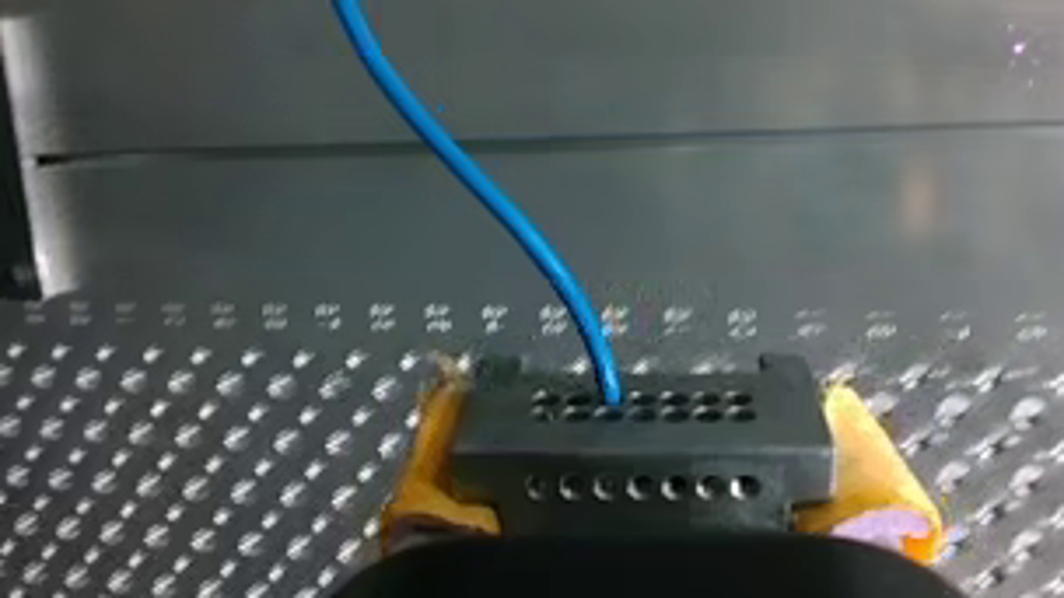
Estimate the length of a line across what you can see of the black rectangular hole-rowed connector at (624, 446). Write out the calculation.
Actual size ≈ 3.9 cm
Edges: (456, 449), (830, 444)
Size in the image = √((830 - 456)² + (449 - 444)²) = 374 px
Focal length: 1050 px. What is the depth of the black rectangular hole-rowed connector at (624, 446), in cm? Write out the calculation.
Distance = focal length · actual size / size in the image = 1050 · 3.9 / 374 = 10.9 cm
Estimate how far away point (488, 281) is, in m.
0.332
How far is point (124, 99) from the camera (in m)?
0.355
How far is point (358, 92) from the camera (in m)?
0.331
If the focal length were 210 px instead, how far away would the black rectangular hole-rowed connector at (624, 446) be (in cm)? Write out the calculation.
Distance = focal length · actual size / size in the image = 210 · 3.9 / 374 = 2.2 cm
